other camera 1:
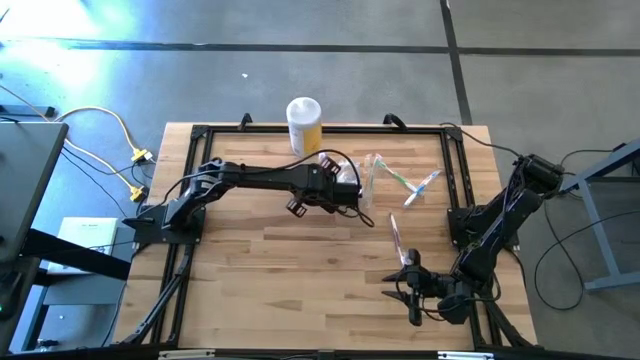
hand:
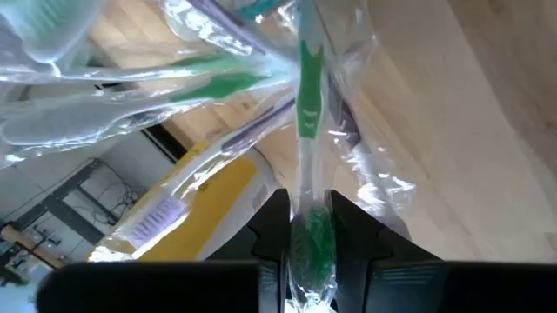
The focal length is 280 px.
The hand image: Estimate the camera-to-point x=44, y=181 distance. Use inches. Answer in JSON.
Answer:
{"estimate_in": 123.9}
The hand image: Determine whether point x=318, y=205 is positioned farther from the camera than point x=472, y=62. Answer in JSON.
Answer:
{"estimate": false}
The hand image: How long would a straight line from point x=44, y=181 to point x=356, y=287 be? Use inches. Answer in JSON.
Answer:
{"estimate_in": 160.8}
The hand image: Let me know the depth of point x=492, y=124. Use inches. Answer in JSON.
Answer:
{"estimate_in": 7.7}
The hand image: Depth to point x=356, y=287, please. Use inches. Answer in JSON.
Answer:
{"estimate_in": 2.7}
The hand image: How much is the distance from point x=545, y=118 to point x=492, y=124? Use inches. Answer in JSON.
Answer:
{"estimate_in": 1.1}
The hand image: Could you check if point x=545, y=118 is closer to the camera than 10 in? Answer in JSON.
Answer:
{"estimate": true}
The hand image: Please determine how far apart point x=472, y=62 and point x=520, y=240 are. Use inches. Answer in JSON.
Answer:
{"estimate_in": 7.0}
